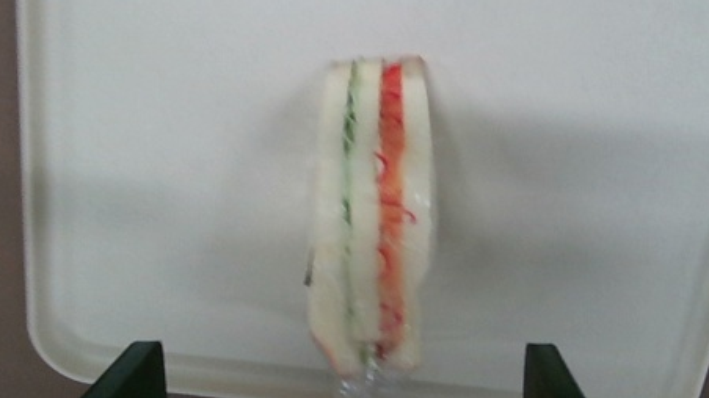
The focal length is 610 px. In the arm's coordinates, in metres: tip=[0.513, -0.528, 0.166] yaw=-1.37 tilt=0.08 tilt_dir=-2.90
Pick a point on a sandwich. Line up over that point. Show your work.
Sandwich: at (374, 218)
Where the gripper would land: (363, 230)
Offset right in the picture ≈ 0.005 m
Offset up in the picture ≈ 0.003 m
Picture right, in the arm's axes = (cos(yaw), sin(yaw)) = (cos(-1.37), sin(-1.37)) = (0.199, -0.980)
Picture up, in the arm's axes = (-sin(yaw), cos(yaw)) = (0.980, 0.199)
Move = offset right × picture right + offset up × picture up = 0.005 × (0.199, -0.980) + 0.003 × (0.980, 0.199) = (0.004, -0.004) m
Goal = tip + move = (0.513, -0.528) + (0.004, -0.004) = (0.517, -0.532) m
Length of the move = √(0.004² + (-0.004)²) = 0.006 m
Already lined up (within 0.02 m)? 0.006 < 0.02, so yes
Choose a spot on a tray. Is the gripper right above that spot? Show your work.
Tray: at (173, 85)
Where the gripper would land: (363, 230)
Offset right in the picture ≈ -0.097 m
Offset up in the picture ≈ 0.052 m
Picture right, in the arm's axes = (cos(yaw), sin(yaw)) = (cos(-1.37), sin(-1.37)) = (0.199, -0.980)
Picture up, in the arm's axes = (-sin(yaw), cos(yaw)) = (0.980, 0.199)
Move = offset right × picture right + offset up × picture up = -0.097 × (0.199, -0.980) + 0.052 × (0.980, 0.199) = (0.032, 0.105) m
Goal = tip + move = (0.513, -0.528) + (0.032, 0.105) = (0.545, -0.423) m
Length of the move = √(0.032² + 0.105²) = 0.110 m
Lined up (within 0.02 m)? 0.110 ≥ 0.02, so no
